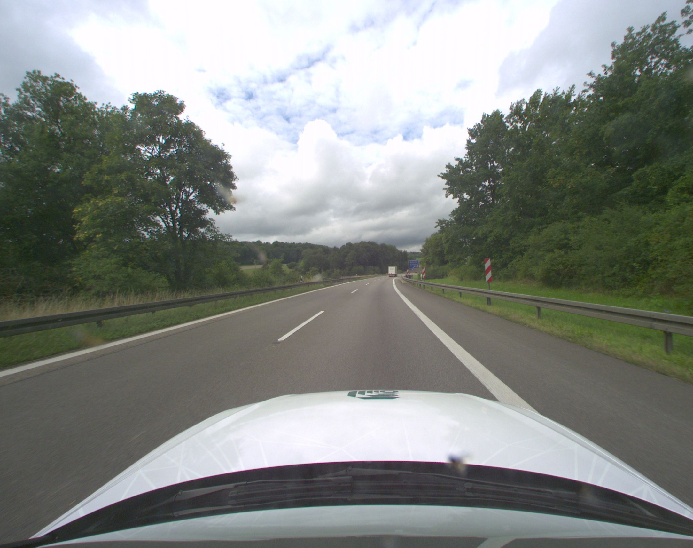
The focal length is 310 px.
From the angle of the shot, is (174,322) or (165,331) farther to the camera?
(174,322)

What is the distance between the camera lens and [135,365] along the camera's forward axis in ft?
18.7

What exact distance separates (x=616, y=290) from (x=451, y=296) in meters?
7.59

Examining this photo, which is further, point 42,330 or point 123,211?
point 123,211

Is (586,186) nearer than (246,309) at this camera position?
No

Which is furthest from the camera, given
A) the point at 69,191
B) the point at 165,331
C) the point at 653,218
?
the point at 69,191

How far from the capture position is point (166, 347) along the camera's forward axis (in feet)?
22.8

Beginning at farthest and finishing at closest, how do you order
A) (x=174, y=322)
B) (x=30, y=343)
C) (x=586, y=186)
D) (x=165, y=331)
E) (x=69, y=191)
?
(x=69, y=191) → (x=586, y=186) → (x=174, y=322) → (x=165, y=331) → (x=30, y=343)

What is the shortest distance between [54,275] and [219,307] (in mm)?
13196

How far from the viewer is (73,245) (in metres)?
23.4

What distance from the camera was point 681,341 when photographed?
5.42m

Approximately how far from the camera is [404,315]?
1104 cm

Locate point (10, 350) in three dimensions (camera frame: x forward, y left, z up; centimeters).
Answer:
(625, 619, -141)

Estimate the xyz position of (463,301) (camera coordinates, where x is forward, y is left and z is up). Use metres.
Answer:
(14.72, -5.73, -1.32)

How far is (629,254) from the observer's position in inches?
446

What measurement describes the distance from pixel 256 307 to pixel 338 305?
149 inches

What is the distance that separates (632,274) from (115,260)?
21785 millimetres

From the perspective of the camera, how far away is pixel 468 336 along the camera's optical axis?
727cm

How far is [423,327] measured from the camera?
28.1ft

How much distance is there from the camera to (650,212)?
11.8 meters

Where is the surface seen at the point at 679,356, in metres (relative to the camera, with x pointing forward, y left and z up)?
(4.77, -5.55, -1.35)

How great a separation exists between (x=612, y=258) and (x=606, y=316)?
7.86 meters

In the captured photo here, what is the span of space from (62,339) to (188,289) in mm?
12094
